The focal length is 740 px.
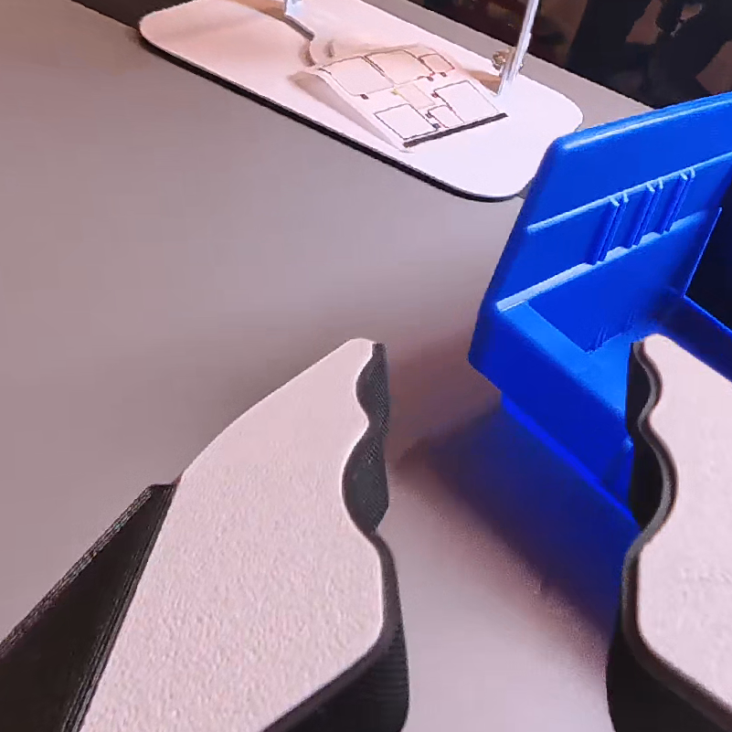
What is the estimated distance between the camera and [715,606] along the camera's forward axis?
0.227 feet

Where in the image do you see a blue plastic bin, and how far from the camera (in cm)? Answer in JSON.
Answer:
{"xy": [584, 238], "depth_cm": 24.2}

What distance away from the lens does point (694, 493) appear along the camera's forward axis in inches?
3.31

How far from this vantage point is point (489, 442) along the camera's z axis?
25.8cm

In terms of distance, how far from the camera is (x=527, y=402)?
231 mm
